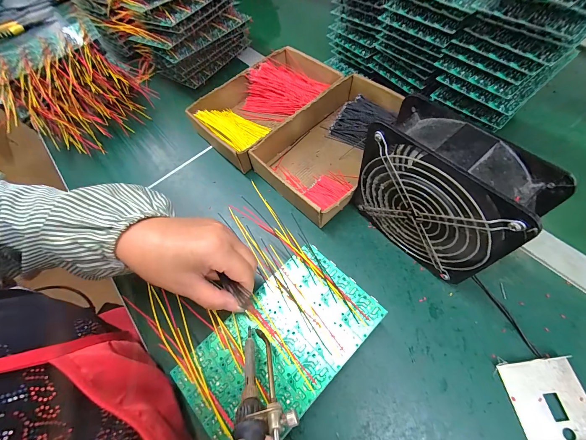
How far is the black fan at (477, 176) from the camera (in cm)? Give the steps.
Edges: (366, 138), (541, 230)
Real size ≈ 20.5 cm
Size in pixels = √((541 - 366)² + (230 - 138)²) = 198 px
Focal length ≈ 270 px
Depth = focal length × real size / size in pixels = 270 × 20.5 / 198 = 28.0 cm
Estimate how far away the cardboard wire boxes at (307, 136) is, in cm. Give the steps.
Edges: (198, 99), (346, 205)
Real size ≈ 29.3 cm
Size in pixels = √((346 - 198)² + (205 - 99)²) = 182 px
Depth = focal length × real size / size in pixels = 270 × 29.3 / 182 = 43.5 cm
